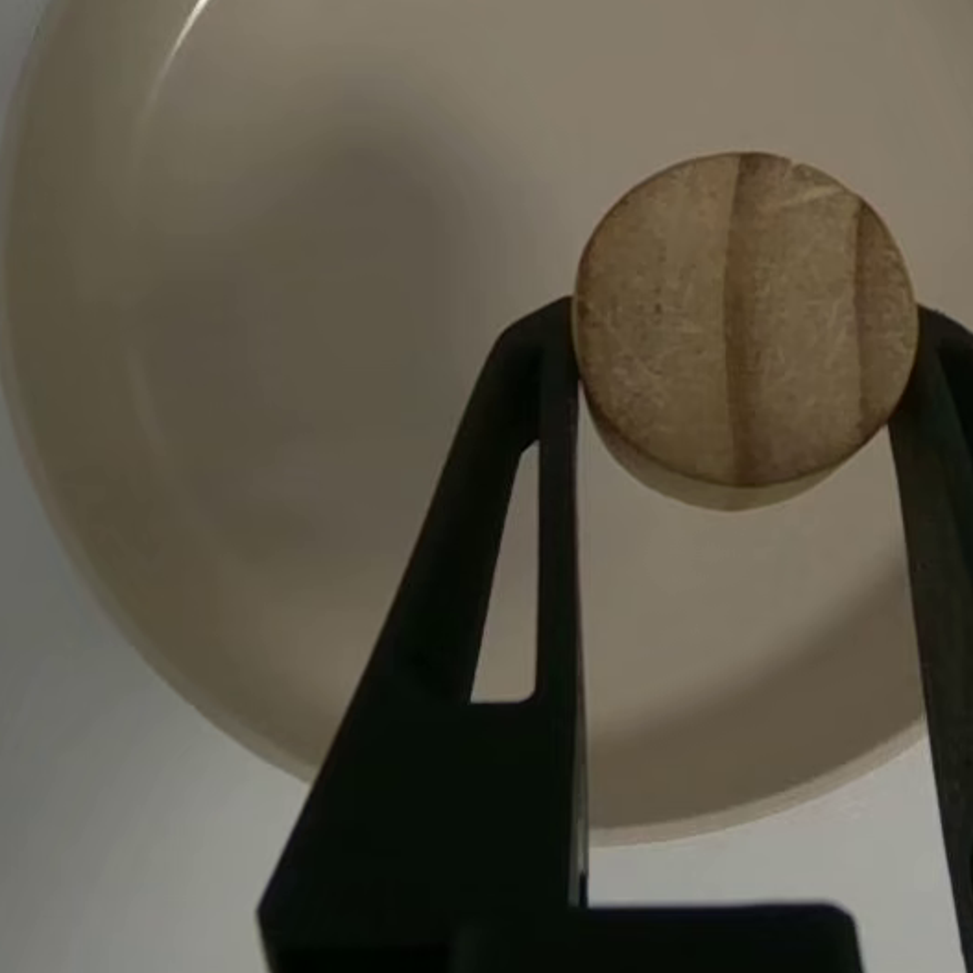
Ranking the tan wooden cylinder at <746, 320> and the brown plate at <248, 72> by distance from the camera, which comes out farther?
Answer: It would be the brown plate.
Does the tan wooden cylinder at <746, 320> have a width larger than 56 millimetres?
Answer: No.
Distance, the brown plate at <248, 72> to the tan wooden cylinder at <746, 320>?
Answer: approx 6.8 inches
